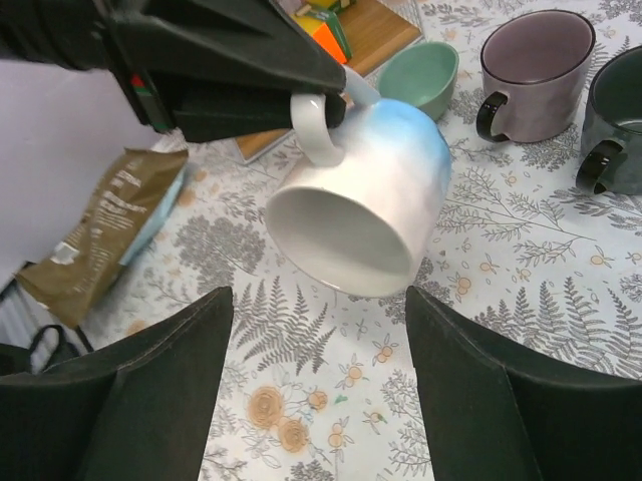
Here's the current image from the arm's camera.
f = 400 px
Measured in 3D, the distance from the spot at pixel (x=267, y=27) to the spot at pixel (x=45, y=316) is 61 cm.
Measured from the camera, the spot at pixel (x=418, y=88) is 47 cm away.
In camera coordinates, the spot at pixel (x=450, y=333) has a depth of 10 cm.
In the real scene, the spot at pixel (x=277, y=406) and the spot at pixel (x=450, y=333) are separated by 33 cm, point to point.
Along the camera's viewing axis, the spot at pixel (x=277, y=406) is 39 cm out.
